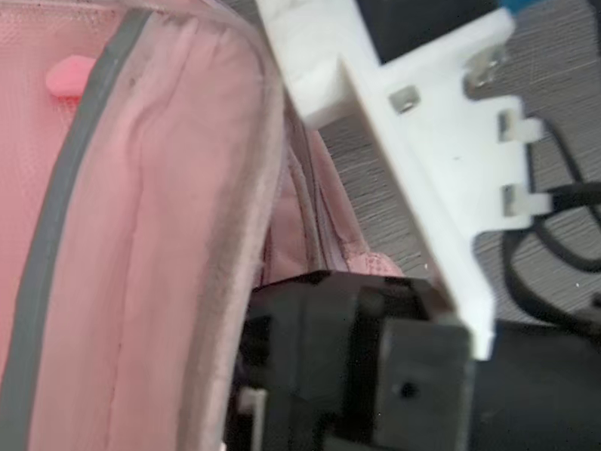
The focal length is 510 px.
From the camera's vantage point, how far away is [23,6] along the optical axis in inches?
6.39

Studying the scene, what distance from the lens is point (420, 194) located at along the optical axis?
0.11m

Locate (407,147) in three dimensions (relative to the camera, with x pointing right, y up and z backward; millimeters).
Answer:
(20, 14, -111)

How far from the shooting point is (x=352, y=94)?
0.12 meters

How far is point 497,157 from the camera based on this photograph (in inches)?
4.72

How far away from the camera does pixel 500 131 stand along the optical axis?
120 mm

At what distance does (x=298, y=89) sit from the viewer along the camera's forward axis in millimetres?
116

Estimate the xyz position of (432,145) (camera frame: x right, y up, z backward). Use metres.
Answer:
(0.026, 0.015, -0.117)

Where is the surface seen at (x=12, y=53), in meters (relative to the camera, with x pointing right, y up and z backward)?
(-0.095, 0.054, -0.156)

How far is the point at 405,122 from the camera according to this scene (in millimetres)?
114

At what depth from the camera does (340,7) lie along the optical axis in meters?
0.11

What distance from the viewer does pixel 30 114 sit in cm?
15.4
